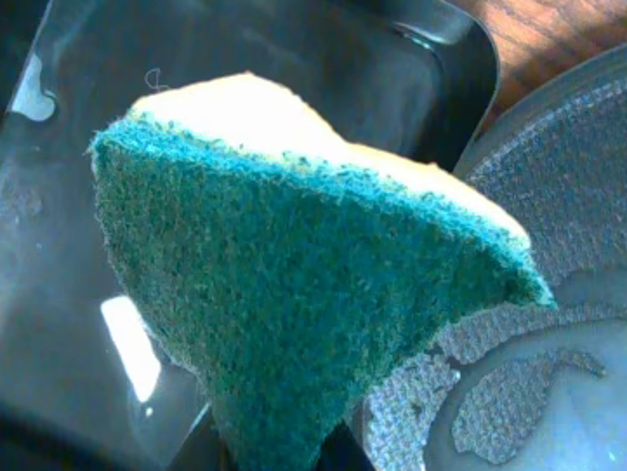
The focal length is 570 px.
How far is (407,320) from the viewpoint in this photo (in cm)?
7.2

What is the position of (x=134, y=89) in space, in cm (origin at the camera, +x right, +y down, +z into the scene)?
(-7.9, -6.5, 24.2)

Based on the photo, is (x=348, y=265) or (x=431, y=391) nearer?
(x=348, y=265)

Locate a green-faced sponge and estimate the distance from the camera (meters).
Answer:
[301, 292], 0.066 meters

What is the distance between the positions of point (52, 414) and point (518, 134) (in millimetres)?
255

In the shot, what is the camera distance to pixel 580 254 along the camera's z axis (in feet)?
0.90

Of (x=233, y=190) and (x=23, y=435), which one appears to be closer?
(x=233, y=190)

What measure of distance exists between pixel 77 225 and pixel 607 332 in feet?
0.84

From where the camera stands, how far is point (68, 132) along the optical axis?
243mm

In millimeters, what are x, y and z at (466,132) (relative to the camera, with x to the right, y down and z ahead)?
(64, -44, 245)

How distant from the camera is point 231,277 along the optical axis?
6.7 centimetres

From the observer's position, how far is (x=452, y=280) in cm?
7.0

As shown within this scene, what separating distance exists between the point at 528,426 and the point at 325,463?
0.832ft

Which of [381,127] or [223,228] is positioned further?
[381,127]

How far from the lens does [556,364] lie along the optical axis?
286 mm

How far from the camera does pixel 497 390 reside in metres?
0.28

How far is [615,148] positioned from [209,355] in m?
0.25

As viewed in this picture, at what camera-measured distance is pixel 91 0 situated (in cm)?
23.3
